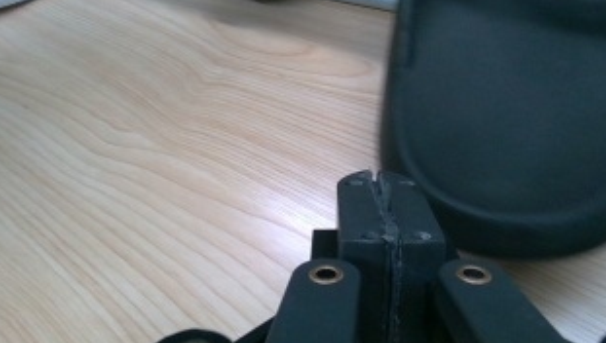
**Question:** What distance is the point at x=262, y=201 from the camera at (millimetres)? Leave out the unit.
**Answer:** 197

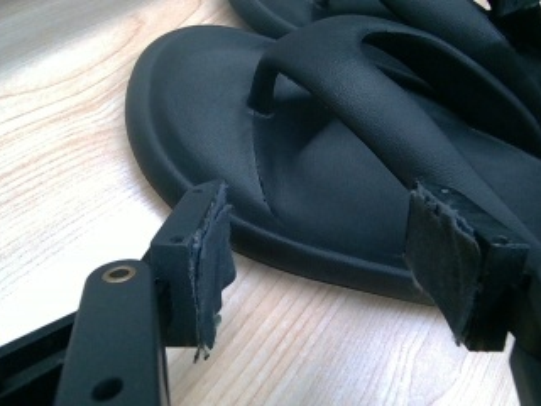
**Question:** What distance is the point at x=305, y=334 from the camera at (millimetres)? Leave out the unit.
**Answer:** 153

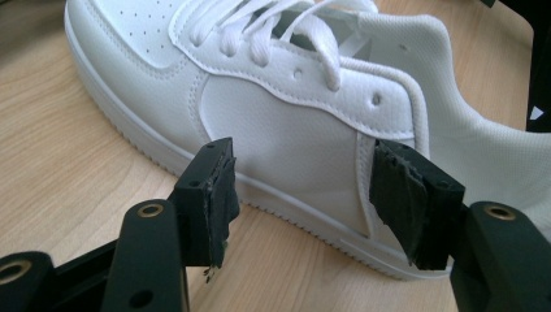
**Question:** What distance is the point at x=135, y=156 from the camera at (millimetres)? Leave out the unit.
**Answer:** 163

